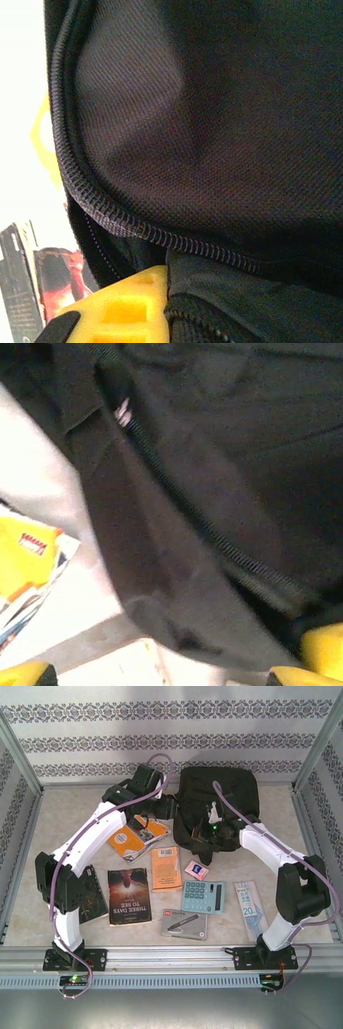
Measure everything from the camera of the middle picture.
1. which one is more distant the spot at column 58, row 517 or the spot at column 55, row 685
The spot at column 58, row 517.
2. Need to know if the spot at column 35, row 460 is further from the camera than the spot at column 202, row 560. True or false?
True.
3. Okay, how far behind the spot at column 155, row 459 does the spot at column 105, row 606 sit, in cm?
9 cm.
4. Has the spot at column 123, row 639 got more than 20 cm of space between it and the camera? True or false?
True.
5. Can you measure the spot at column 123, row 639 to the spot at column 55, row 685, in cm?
24 cm.
